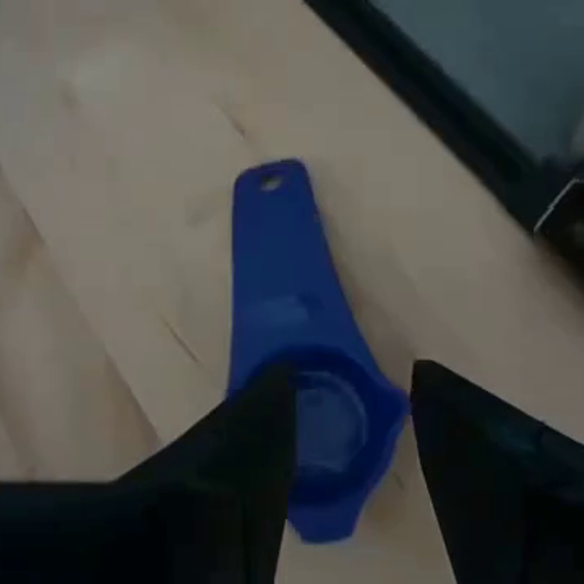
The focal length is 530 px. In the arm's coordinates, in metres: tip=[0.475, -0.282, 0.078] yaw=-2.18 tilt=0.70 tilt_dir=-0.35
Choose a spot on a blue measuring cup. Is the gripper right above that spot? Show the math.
Blue measuring cup: at (312, 425)
Spot straight below the gripper: (388, 416)
Gap right in the picture ≈ -0.024 m
Gap up in the picture ≈ -0.002 m
Picture right, in the arm's axes = (cos(yaw), sin(yaw)) = (cos(-2.18), sin(-2.18)) = (-0.572, -0.820)
Picture up, in the arm's axes = (-sin(yaw), cos(yaw)) = (0.820, -0.572)
Move = gap right * picture right + gap up * picture up = -0.024 * (-0.572, -0.820) + (-0.002) * (0.820, -0.572) = (0.012, 0.021) m
Target = tip + move = (0.475, -0.282) + (0.012, 0.021) = (0.487, -0.261) m
Length of the move = sqrt(0.012^2 + 0.021^2) = 0.024 m
Lined up (within 0.02 m)? 0.024 >= 0.02, so no
